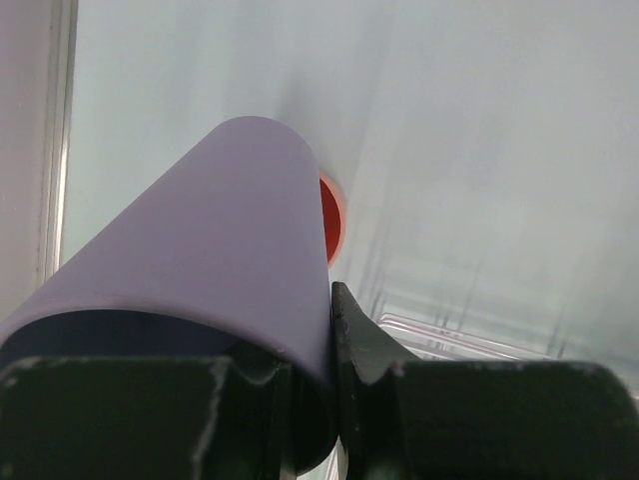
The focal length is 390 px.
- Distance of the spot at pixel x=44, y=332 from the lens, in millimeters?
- I'd say 93mm.
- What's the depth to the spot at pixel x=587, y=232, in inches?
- 13.2in, roughly.
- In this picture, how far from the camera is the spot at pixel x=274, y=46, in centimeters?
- It's 35.3cm away.
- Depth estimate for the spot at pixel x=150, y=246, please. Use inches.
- Depth: 3.4in.
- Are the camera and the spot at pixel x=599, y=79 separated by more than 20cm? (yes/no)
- Yes
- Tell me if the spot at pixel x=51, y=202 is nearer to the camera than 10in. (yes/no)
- No
